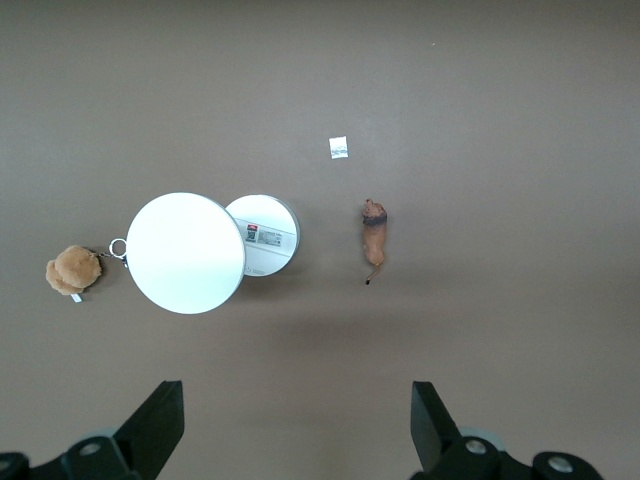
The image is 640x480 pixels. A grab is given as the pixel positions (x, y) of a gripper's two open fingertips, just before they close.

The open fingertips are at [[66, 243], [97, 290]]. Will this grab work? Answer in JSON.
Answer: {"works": true}

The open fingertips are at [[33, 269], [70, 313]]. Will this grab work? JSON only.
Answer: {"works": false, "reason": "misses"}

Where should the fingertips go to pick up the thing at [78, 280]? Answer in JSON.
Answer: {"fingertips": [[68, 241], [88, 295]]}

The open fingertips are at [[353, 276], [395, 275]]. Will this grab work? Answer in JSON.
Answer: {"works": false, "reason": "misses"}

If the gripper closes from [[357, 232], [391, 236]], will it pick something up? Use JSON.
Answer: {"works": true}

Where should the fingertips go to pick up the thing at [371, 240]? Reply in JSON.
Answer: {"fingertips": [[356, 229], [392, 213]]}

